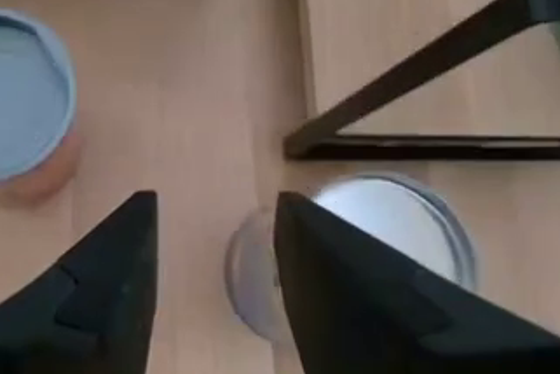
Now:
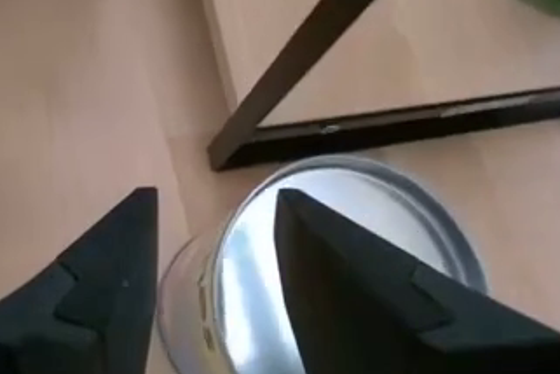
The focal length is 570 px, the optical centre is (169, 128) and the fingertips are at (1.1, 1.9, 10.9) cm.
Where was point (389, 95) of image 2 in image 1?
[443, 125]
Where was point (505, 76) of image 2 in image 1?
[546, 121]
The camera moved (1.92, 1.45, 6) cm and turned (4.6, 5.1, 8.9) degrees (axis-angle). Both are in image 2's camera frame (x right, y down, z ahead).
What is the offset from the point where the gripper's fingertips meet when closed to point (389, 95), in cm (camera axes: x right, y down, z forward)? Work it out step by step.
In image 1: (443, 125)
Lens distortion: small
Corrected for the turn = (443, 125) rotated by (-4.6, -5.1, -8.9) degrees = (383, 133)
Parallax in y = 133 − 95 = 38 px
Pixels from centre = 133 − 128 = 5 px
Depth = (focal length × move down − pixels from centre × move ahead) / parallax = (570 × 1.45 − 5 × 6) / 38 = (826.5 − 30) / 38 = 796.5 / 38 = 21.0 cm
Right of the camera = (x − centre x) × depth / focal length = (389 − 169) × 21.0 / 570 = 8.1 cm
Down from the camera = (y − centre y) × depth / focal length = (95 − 128) × 21.0 / 570 = -1.2 cm
Offset = (right, down, depth) − fingertips = (8.1, -1.2, 21.0) − (1.1, 1.9, 10.9) = (7.0, -3.1, 10.1) cm
Is that point where the fingertips would close? no
